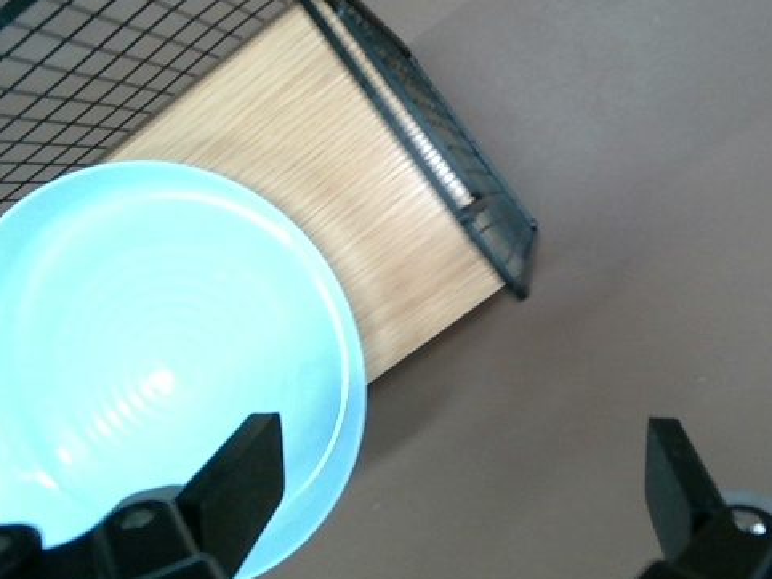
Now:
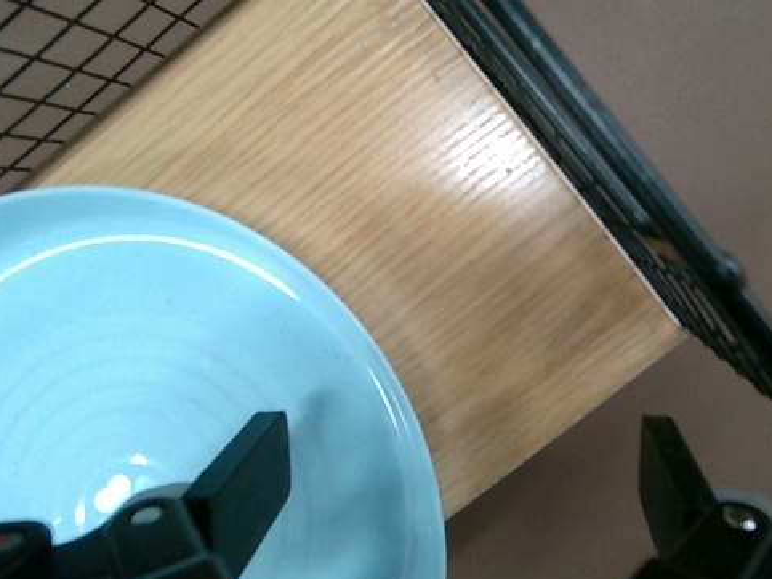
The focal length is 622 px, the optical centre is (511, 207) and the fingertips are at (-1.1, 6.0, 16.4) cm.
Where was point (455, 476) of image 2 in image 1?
[378, 352]
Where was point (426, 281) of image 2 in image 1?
[362, 228]
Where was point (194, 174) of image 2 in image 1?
[214, 154]
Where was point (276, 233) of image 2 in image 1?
[267, 194]
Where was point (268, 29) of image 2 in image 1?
[264, 61]
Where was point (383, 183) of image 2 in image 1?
[336, 164]
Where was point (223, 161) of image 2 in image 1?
[233, 146]
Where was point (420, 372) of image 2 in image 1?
[358, 286]
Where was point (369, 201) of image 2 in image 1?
[327, 175]
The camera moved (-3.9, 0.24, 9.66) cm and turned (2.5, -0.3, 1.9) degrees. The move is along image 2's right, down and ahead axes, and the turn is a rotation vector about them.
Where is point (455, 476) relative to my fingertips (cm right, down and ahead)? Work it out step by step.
Match in image 1: (378, 352)
Lens distortion: small
Without the rotation = (378, 352) rotated by (-2.5, 0.3, -1.9) degrees = (385, 385)
Parallax in y = 385 − 476 = -91 px
Pixels from centre = 385 − 207 = 178 px
Depth = (focal length × move down − pixels from centre × move ahead) / parallax = (622 × 0.24 − 178 × 9.66) / (-91) = (149.28 − 1719.48) / (-91) = -1570.2 / (-91) = 17.3 cm
Right of the camera = (x − centre x) × depth / focal length = (455 − 511) × 17.3 / 622 = -1.6 cm
Down from the camera = (y − centre y) × depth / focal length = (476 − 207) × 17.3 / 622 = 7.5 cm
From the fingertips = (right, down, depth) − fingertips = (-1.6, 7.5, 17.3) − (-1.1, 6.0, 16.4) = (-0.5, 1.5, 0.9) cm
Between the fingers? maybe
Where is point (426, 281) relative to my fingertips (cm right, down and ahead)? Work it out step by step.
Match in image 1: (362, 228)
Lens distortion: small
Without the rotation = (362, 228) rotated by (-2.5, 0.3, -1.9) degrees = (366, 260)
Parallax in x = 366 − 426 = -60 px
Pixels from centre = 366 − 511 = -145 px
Depth = (focal length × move right − pixels from centre × move ahead) / parallax = (622 × (-3.9) − (-145) × 9.66) / (-60) = (-2425.8 − (-1400.7)) / (-60) = -1025.1 / (-60) = 17.1 cm
Right of the camera = (x − centre x) × depth / focal length = (426 − 511) × 17.1 / 622 = -2.3 cm
Down from the camera = (y − centre y) × depth / focal length = (281 − 207) × 17.1 / 622 = 2.0 cm
From the fingertips = (right, down, depth) − fingertips = (-2.3, 2.0, 17.1) − (-1.1, 6.0, 16.4) = (-1.2, -4.0, 0.7) cm
Between the fingers? no
